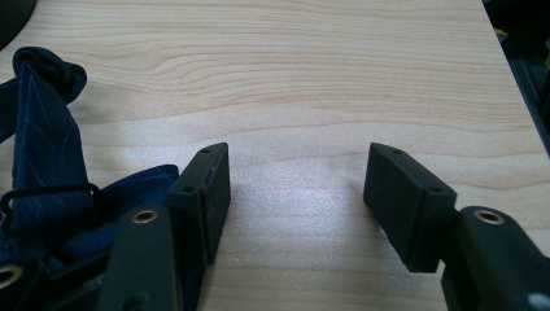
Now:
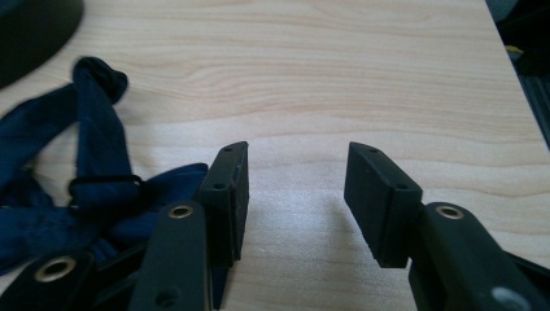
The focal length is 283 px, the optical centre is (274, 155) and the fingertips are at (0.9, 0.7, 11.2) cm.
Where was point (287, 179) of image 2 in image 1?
[263, 179]
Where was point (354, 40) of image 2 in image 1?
[335, 24]
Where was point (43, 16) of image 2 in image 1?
out of view
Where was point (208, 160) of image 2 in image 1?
[176, 160]
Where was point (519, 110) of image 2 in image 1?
[509, 96]
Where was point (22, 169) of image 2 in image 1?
out of view
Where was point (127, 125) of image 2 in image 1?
[85, 124]
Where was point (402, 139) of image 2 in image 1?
[387, 130]
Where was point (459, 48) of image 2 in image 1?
[446, 30]
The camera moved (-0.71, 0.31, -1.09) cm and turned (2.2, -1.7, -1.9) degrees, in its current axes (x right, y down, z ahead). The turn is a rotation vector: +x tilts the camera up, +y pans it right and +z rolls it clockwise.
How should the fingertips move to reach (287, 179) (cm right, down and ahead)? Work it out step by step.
Match in image 1: (263, 179)
Lens distortion: small
Corrected for the turn = (263, 179) rotated by (-2.2, 1.7, 1.9) degrees = (270, 190)
Disparity in x = 270 − 287 = -17 px
Pixels from centre = 270 − 274 = -4 px
Depth = (focal length × move right − pixels from centre × move ahead) / disparity = (283 × (-0.71) − (-4) × (-1.09)) / (-17) = (-200.93 − 4.36) / (-17) = -205.29 / (-17) = 12.1 cm
Right of the camera = (x − centre x) × depth / focal length = (287 − 274) × 12.1 / 283 = 0.6 cm
Down from the camera = (y − centre y) × depth / focal length = (179 − 155) × 12.1 / 283 = 1.0 cm
Offset = (right, down, depth) − fingertips = (0.6, 1.0, 12.1) − (0.9, 0.7, 11.2) = (-0.3, 0.3, 0.9) cm
Between the fingers? maybe
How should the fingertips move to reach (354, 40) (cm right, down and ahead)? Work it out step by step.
Match in image 1: (335, 24)
Lens distortion: small
Corrected for the turn = (335, 24) rotated by (-2.2, 1.7, 1.9) degrees = (347, 38)
Disparity in x = 347 − 354 = -7 px, too small to triangulate
Estimated depth ≈ 17.3 cm
Right of the camera = (x − centre x) × depth / focal length = (354 − 274) × 17.3 / 283 = 4.9 cm
Down from the camera = (y − centre y) × depth / focal length = (40 − 155) × 17.3 / 283 = -7.0 cm
Offset = (right, down, depth) − fingertips = (4.9, -7.0, 17.3) − (0.9, 0.7, 11.2) = (4.0, -7.7, 6.1) cm
Between the fingers? no
